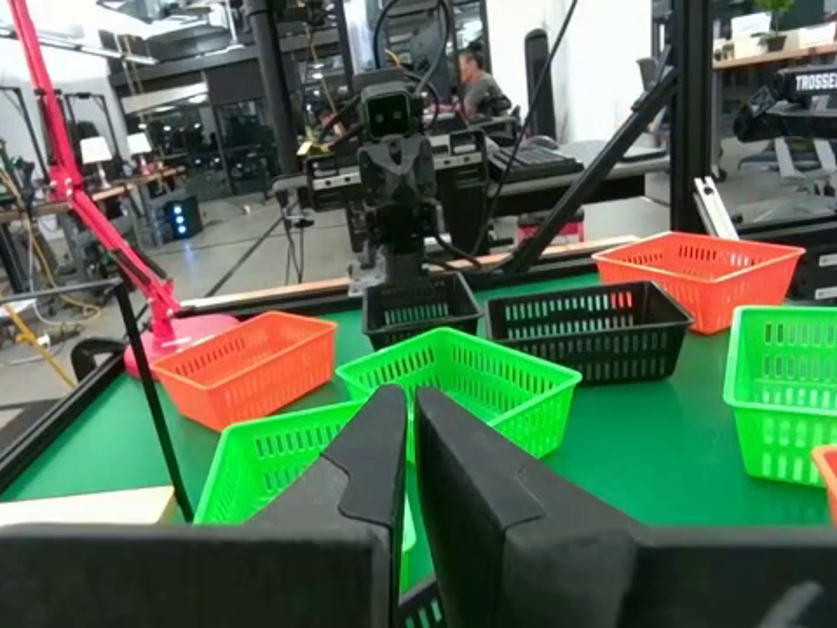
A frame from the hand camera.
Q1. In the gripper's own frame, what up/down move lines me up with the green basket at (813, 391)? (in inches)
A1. 5.1 inches down

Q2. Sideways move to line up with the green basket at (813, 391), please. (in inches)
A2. 12.6 inches to the right

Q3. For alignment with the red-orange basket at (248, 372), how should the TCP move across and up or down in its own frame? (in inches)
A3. 4.0 inches to the left, then 6.2 inches down

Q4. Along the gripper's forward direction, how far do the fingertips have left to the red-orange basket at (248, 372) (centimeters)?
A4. 35.1 centimeters

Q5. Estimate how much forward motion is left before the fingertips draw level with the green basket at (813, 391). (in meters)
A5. 0.264 meters

